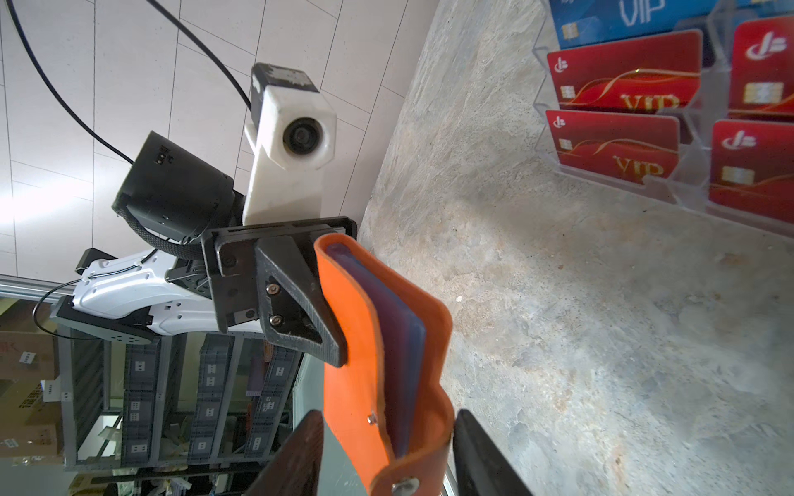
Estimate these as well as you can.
Operator: Robot gripper question: is the red credit card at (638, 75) more than 16 inches from the fingertips in a straight line?
Robot: nope
Operator: Looking through the camera, how would the card holder at (354, 412) have to move, left/right, up/down and forward/back, to end up at the red credit card at (638, 75)? In inches, please.
Robot: 5.9 inches right, then 6.2 inches up, then 1.0 inches forward
